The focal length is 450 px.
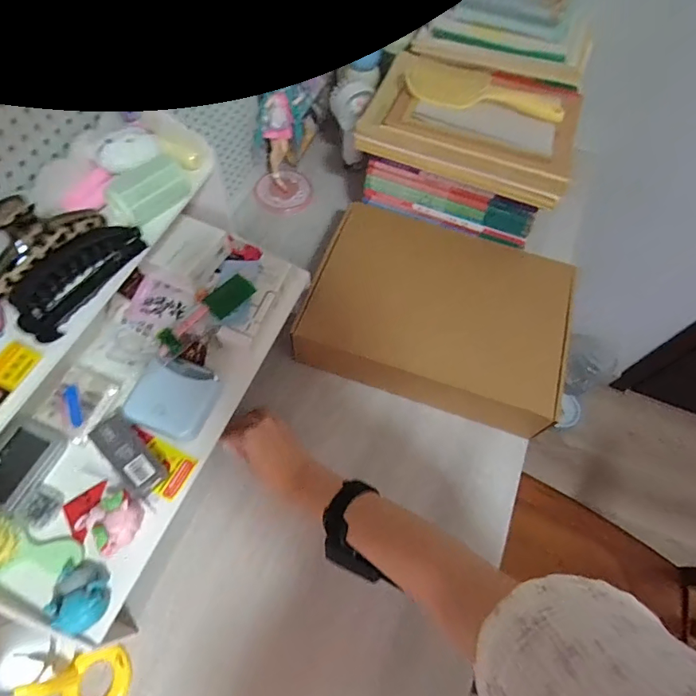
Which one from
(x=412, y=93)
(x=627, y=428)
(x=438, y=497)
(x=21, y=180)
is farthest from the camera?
(x=627, y=428)

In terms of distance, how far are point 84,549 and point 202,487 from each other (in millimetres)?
143

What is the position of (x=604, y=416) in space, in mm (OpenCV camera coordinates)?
(806, 214, 1401)

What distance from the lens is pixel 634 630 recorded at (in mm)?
234

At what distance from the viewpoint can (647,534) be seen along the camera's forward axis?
4.282 ft

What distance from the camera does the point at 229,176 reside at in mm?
729

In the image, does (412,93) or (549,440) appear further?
(549,440)

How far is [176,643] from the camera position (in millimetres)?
503

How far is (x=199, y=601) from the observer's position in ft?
1.71

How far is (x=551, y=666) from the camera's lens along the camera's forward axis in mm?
232

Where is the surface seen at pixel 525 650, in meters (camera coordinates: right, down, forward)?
(0.100, 0.170, 0.251)

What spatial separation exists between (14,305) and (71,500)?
0.686ft

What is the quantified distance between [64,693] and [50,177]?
523mm

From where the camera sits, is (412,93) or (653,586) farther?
(653,586)

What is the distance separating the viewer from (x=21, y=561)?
16.78 inches

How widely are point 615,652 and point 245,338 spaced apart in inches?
16.76

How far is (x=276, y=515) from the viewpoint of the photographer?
0.55 meters

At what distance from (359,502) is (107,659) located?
33.1 cm

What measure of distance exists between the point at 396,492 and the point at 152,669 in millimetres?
341

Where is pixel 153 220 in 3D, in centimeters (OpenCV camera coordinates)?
(-19.3, -12.7, 44.3)

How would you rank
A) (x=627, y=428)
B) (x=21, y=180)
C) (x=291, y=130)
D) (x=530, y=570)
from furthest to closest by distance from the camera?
(x=627, y=428), (x=530, y=570), (x=291, y=130), (x=21, y=180)

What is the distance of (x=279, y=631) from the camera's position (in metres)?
0.52
